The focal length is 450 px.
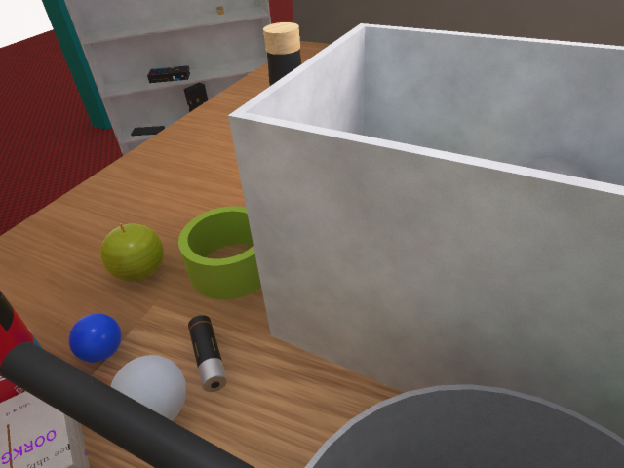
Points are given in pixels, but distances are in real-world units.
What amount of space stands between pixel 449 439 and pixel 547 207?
0.505 feet

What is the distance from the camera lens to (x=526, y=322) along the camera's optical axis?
0.862 feet

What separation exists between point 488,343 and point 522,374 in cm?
3.0

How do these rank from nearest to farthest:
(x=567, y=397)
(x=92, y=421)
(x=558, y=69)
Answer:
(x=92, y=421)
(x=567, y=397)
(x=558, y=69)

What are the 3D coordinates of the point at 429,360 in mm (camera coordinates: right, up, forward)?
(85, -91, 328)

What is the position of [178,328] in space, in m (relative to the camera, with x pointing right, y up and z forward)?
(-0.128, -0.090, 0.435)

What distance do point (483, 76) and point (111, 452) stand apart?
1.385ft

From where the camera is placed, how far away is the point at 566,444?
0.795 feet

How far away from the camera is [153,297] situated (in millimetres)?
469

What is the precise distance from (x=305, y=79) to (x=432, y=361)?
0.226 m

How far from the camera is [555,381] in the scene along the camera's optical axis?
0.918ft

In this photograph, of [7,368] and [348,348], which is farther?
[348,348]

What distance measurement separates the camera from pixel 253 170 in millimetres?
299

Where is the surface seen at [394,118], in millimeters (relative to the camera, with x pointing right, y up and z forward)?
(80, 113, 443)

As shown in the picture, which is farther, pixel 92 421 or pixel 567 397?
pixel 567 397

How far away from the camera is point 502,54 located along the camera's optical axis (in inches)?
14.25

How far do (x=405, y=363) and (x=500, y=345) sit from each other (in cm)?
8.2

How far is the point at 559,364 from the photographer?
270 mm

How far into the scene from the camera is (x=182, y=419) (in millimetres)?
363

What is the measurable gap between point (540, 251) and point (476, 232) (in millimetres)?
32

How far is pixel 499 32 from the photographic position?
877 mm

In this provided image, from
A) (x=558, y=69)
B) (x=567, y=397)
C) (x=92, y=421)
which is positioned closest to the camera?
(x=92, y=421)
